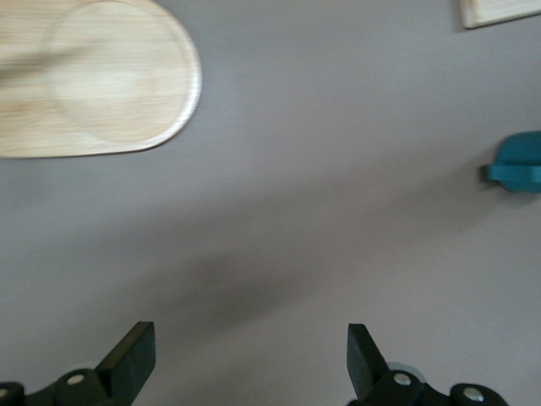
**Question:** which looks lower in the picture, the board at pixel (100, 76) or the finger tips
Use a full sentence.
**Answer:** In the picture, the finger tips appear lower than the board at pixel (100, 76).

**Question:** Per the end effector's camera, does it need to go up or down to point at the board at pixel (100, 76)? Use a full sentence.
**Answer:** In the wrist camera image, pointing straight at the board at pixel (100, 76) requires the gripper to move up.

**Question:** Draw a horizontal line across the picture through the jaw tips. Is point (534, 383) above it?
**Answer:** No.

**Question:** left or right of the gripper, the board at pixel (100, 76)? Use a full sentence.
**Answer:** Relative to the end effector, the board at pixel (100, 76) falls on the left.

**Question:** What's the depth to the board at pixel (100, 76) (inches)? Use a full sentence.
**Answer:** In this image, the depth of the board at pixel (100, 76) is roughly 11.1in.

